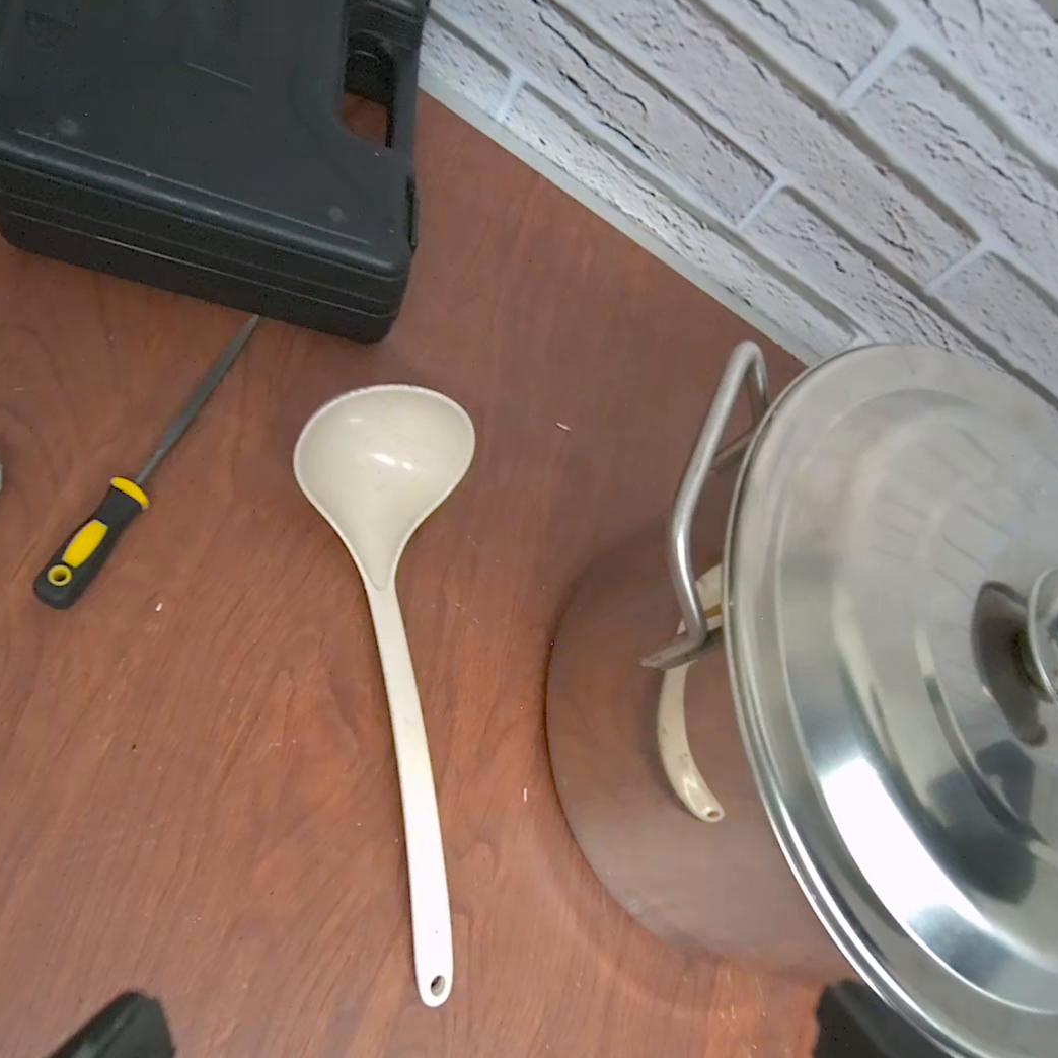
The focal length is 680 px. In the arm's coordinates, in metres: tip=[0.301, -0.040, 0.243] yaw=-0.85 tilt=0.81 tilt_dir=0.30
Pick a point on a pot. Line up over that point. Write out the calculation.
Pot: at (873, 733)
Going straight down, the gripper lands at: (286, 873)
Error right in the image ≈ 0.153 m
Error up in the image ≈ 0.047 m
Image right, in the arm's axes = (cos(yaw), sin(yaw)) = (cos(-0.85), sin(-0.85)) = (0.660, -0.751)
Image up, in the arm's axes = (-sin(yaw), cos(yaw)) = (0.751, 0.660)
Move = error right · image right + error up · image up = 0.153 · (0.660, -0.751) + 0.047 · (0.751, 0.660) = (0.136, -0.084) m
New position = tip + move = (0.301, -0.040) + (0.136, -0.084) = (0.437, -0.124) m
Distance to move = √(0.136² + (-0.084)²) = 0.160 m
Lined up before the move (within 0.02 m)? 0.160 ≥ 0.02, so no
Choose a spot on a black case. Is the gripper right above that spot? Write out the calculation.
Black case: at (170, 162)
Going straight down, the gripper lands at: (286, 873)
Error right in the image ≈ -0.077 m
Error up in the image ≈ 0.281 m
Image right, in the arm's axes = (cos(yaw), sin(yaw)) = (cos(-0.85), sin(-0.85)) = (0.660, -0.751)
Image up, in the arm's axes = (-sin(yaw), cos(yaw)) = (0.751, 0.660)
Move = error right · image right + error up · image up = -0.077 · (0.660, -0.751) + 0.281 · (0.751, 0.660) = (0.160, 0.243) m
New position = tip + move = (0.301, -0.040) + (0.160, 0.243) = (0.461, 0.203) m
Distance to move = √(0.160² + 0.243²) = 0.291 m
Lined up (within 0.02 m)? 0.291 ≥ 0.02, so no
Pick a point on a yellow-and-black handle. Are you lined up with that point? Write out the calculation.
Yellow-and-black handle: at (76, 563)
Going straight down, the gripper lands at: (286, 873)
Error right in the image ≈ -0.099 m
Error up in the image ≈ 0.123 m
Image right, in the arm's axes = (cos(yaw), sin(yaw)) = (cos(-0.85), sin(-0.85)) = (0.660, -0.751)
Image up, in the arm's axes = (-sin(yaw), cos(yaw)) = (0.751, 0.660)
Move = error right · image right + error up · image up = -0.099 · (0.660, -0.751) + 0.123 · (0.751, 0.660) = (0.027, 0.156) m
New position = tip + move = (0.301, -0.040) + (0.027, 0.156) = (0.328, 0.116) m
Distance to move = √(0.027² + 0.156²) = 0.158 m
Lined up (within 0.02 m)? 0.158 ≥ 0.02, so no
